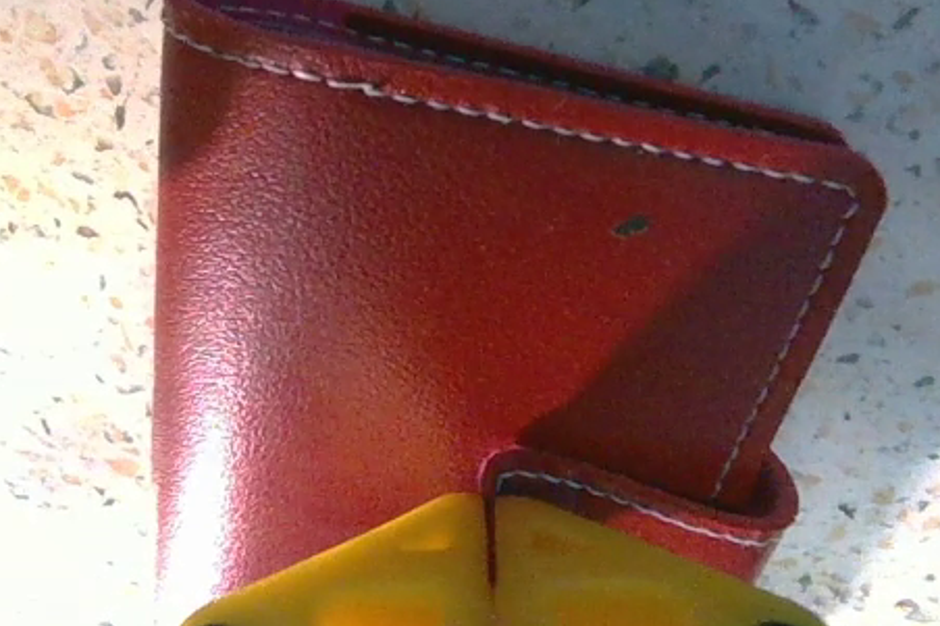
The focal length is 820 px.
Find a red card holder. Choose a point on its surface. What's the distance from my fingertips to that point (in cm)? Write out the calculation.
Where the fingertips would meet: pixel (493, 539), depth: about 9.3 cm
Red card holder: pixel (466, 261), depth: about 8.1 cm
Ahead = object depth - fingertip depth = 8.1 - 9.3 = -1.2 cm
Right of the fingertips: about -0.3 cm
Down from the fingertips: about -3.2 cm
Straight-line distance = sqrt(ahead^2 + right^2 + down^2) = sqrt((-1.2)^2 + (-0.3)^2 + (-3.2)^2) = 3.4 cm
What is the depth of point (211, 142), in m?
0.080
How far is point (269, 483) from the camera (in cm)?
9.6
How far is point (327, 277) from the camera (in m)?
0.084
